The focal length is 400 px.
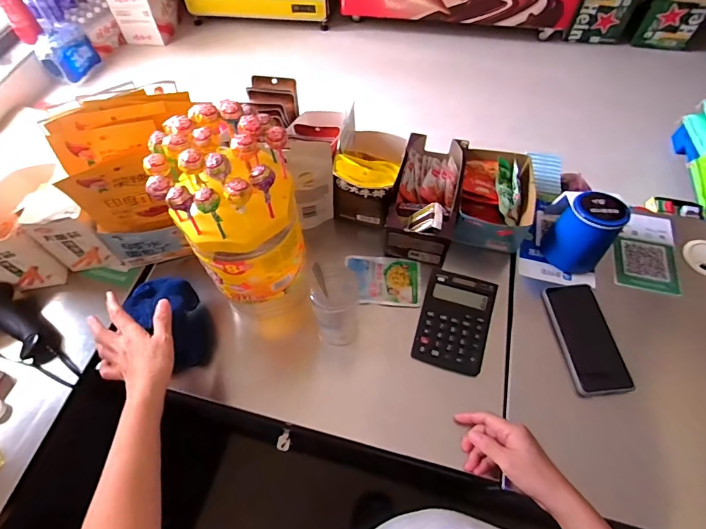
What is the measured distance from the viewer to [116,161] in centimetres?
46.6

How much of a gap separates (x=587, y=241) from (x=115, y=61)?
244.4 centimetres

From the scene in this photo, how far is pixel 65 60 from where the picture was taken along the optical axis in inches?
75.31

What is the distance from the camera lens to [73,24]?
1951mm

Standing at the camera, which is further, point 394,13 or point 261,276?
point 394,13

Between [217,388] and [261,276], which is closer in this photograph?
[261,276]

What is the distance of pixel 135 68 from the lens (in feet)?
6.894

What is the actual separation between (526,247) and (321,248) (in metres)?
0.358

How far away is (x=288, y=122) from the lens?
684mm

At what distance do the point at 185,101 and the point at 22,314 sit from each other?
42.9cm

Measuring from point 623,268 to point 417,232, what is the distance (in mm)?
355

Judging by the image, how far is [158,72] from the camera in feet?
7.120

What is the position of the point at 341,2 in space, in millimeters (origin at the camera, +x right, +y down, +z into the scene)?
(-66, -1485, 2234)

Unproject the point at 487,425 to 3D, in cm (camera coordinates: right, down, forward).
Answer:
(17.1, 20.5, 53.1)

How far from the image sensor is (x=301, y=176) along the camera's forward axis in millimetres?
614

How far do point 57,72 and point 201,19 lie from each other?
2.780 feet

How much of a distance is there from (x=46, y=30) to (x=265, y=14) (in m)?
1.107

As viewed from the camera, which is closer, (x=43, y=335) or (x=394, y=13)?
(x=43, y=335)

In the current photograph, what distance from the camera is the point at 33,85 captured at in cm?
190.0

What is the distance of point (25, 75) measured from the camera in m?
1.882

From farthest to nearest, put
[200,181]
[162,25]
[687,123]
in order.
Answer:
1. [162,25]
2. [687,123]
3. [200,181]

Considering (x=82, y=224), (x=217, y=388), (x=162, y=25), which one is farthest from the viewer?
(x=162, y=25)

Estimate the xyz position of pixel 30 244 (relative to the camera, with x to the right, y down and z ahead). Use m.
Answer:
(-0.470, -0.030, 0.569)
